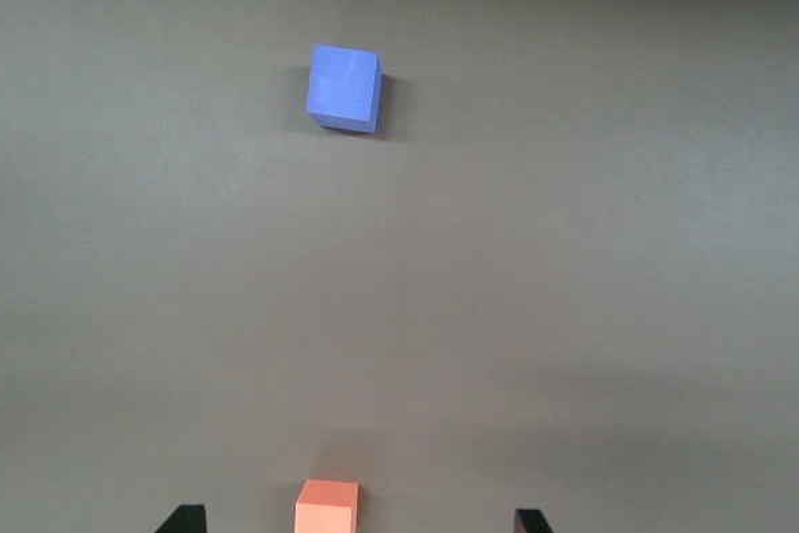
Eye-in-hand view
Judged from the camera's view, is the sentence 'the orange block at (326, 518) is not on the gripper's right' false or true?
Answer: true
From the wrist camera's view, if the gripper slides left, is it moving toward or away from the orange block at (326, 518)?
Answer: toward
